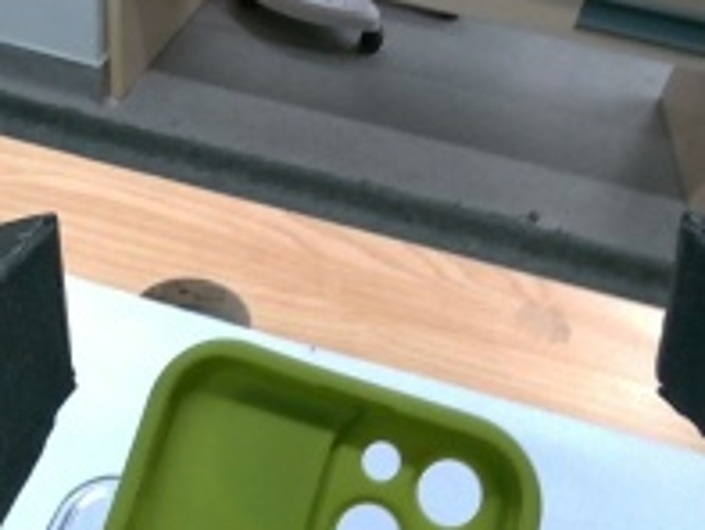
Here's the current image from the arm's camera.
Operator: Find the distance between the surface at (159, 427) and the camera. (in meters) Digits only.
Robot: 0.15
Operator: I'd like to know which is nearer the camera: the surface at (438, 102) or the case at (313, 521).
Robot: case at (313, 521)
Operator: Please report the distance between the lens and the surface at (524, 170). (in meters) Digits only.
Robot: 1.59
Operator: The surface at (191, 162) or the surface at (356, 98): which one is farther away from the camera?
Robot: surface at (356, 98)
